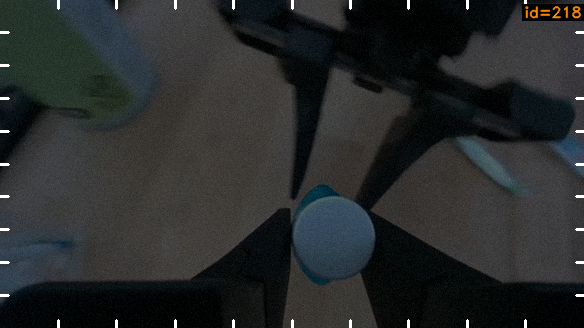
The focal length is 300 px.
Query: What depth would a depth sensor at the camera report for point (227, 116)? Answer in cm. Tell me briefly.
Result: The photo places point (227, 116) at a depth of 31.0 centimeters.
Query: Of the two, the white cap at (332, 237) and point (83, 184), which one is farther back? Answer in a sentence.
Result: In terms of distance to the camera, between the white cap at (332, 237) and point (83, 184) the larger belongs to point (83, 184).
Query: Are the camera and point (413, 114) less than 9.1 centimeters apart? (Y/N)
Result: N.
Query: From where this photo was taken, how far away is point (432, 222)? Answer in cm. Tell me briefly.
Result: In camera coordinates, point (432, 222) has a depth of 26.0 centimeters.
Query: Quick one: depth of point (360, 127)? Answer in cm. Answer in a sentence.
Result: In this image, the depth of point (360, 127) is roughly 29.8 centimeters.
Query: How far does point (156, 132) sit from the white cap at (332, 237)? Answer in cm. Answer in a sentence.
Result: The straight-line distance between the white cap at (332, 237) and point (156, 132) is 27.6 centimeters.
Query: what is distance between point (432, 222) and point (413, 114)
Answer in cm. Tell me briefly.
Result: Point (432, 222) and point (413, 114) are 14.1 centimeters apart.
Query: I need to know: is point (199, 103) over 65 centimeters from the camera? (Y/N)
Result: N.
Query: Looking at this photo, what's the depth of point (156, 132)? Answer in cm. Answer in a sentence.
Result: In this image, the depth of point (156, 132) is roughly 30.6 centimeters.
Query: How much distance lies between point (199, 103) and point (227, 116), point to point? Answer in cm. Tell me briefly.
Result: Point (199, 103) and point (227, 116) sit about 3.6 centimeters from each other.
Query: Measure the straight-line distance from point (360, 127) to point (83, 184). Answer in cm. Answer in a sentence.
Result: In the real scene, point (360, 127) and point (83, 184) are separated by 28.0 centimeters, point to point.
